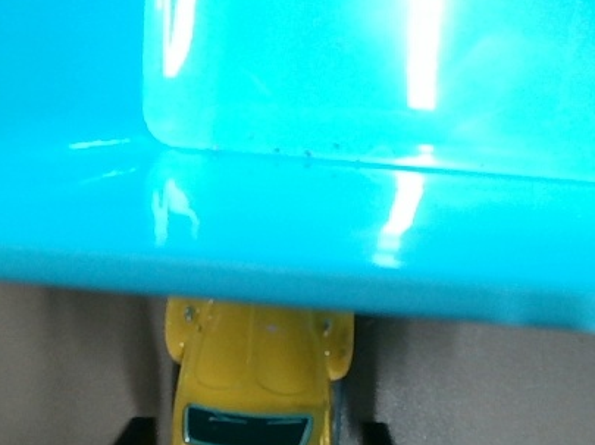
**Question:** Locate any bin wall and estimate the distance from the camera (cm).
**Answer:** [407, 248], 10 cm

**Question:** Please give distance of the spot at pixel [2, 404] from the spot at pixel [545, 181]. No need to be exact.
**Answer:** ~17 cm

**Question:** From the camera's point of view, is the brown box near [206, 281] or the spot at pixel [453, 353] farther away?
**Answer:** No brown box in view

